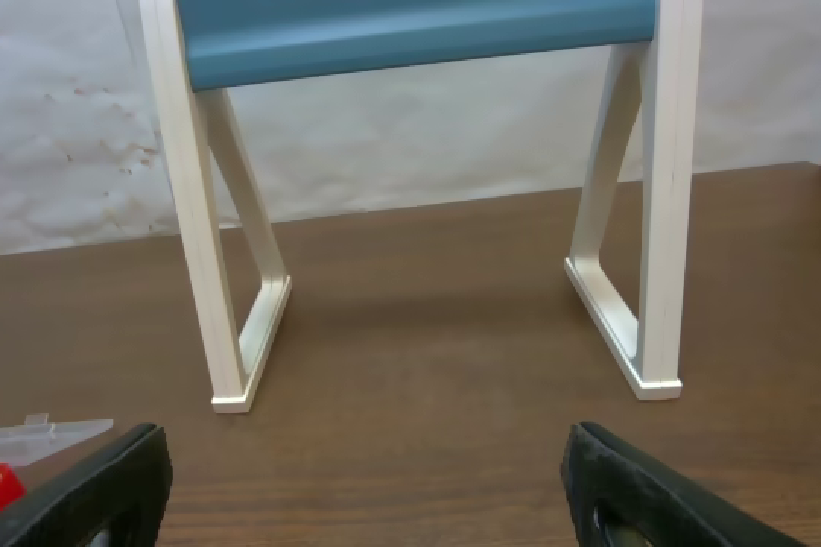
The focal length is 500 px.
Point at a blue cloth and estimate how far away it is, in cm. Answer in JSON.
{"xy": [257, 40], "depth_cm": 27.9}
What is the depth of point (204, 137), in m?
0.307
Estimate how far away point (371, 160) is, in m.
0.593
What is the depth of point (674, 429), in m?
0.291
